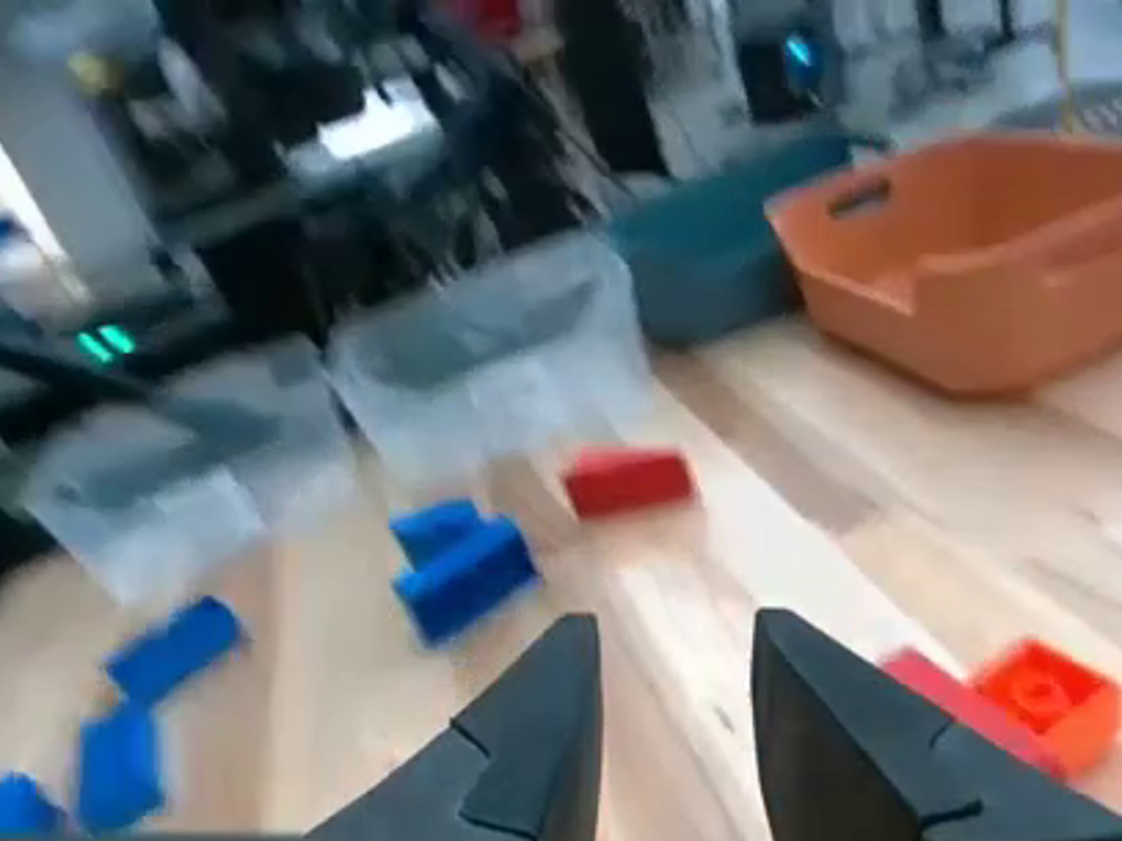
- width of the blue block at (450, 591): 3 cm.
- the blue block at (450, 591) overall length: 6 cm.
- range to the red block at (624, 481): 46 cm.
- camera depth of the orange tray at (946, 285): 41 cm.
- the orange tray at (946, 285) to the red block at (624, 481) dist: 18 cm.
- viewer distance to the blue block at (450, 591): 42 cm.
